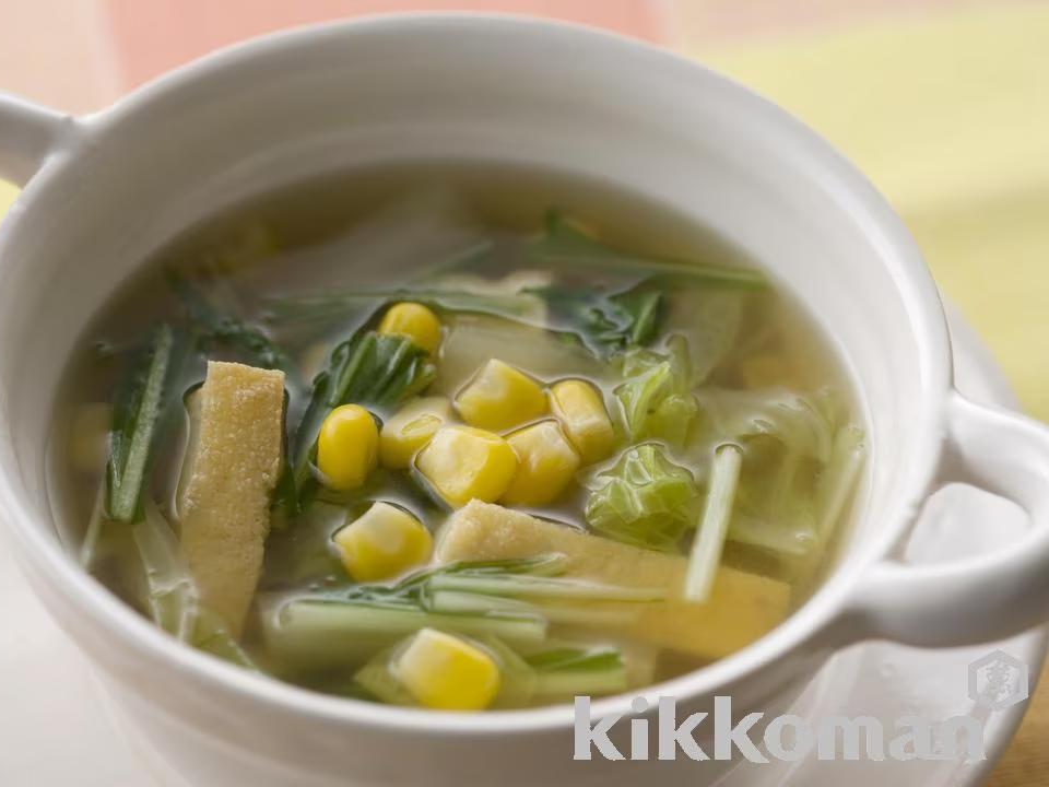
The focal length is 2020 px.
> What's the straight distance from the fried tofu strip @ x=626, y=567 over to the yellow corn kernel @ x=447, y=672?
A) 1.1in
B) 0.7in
A)
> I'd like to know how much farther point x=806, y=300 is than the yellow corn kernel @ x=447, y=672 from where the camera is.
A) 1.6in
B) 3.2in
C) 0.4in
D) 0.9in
A)
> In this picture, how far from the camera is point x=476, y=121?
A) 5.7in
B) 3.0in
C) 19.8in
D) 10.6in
D)
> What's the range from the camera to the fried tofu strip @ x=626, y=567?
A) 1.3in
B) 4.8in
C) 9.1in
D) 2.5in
C)
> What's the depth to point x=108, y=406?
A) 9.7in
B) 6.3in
A)
